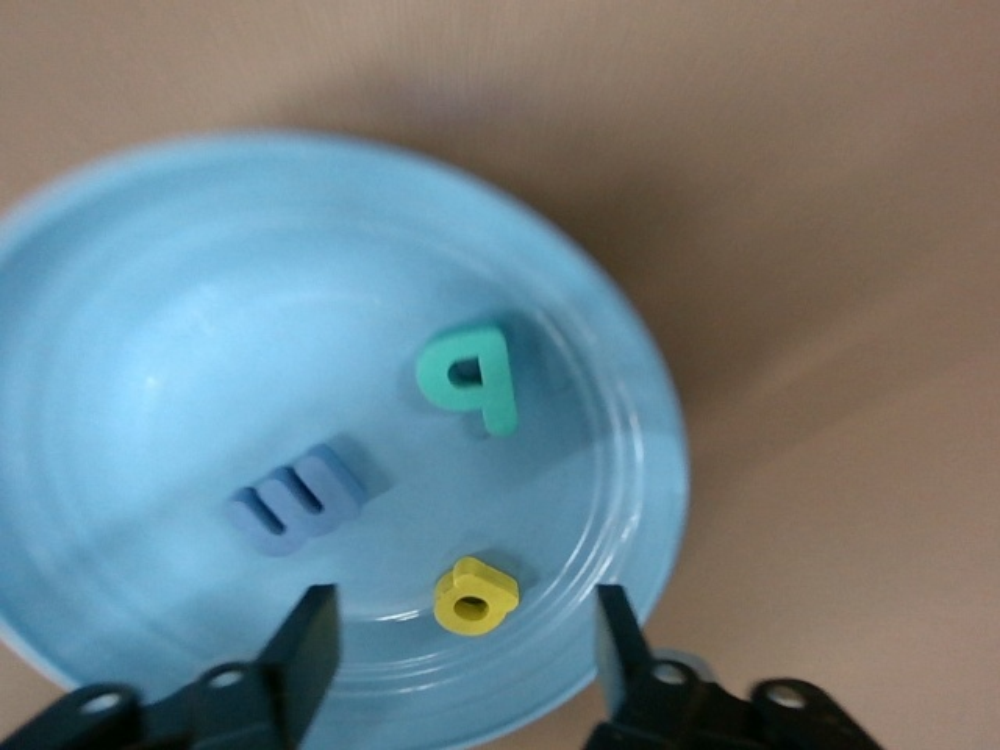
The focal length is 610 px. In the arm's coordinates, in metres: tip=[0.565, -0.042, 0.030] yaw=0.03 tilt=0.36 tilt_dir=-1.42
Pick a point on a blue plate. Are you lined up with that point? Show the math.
Blue plate: pixel (224, 305)
Where the gripper would land: (467, 541)
Error right in the picture ~ -0.059 m
Error up in the picture ~ 0.079 m
Picture right, in the arm's axes = (cos(yaw), sin(yaw)) = (cos(0.03), sin(0.03)) = (1.000, 0.030)
Picture up, in the arm's axes = (-sin(yaw), cos(yaw)) = (-0.030, 1.000)
Move = error right * picture right + error up * picture up = -0.059 * (1.000, 0.030) + 0.079 * (-0.030, 1.000) = (-0.061, 0.077) m
Goal = tip + move = (0.565, -0.042) + (-0.061, 0.077) = (0.504, 0.035) m
Distance to move = sqrt((-0.061)**2 + 0.077**2) = 0.098 m
Lined up (within 0.02 m)? 0.098 >= 0.02, so no
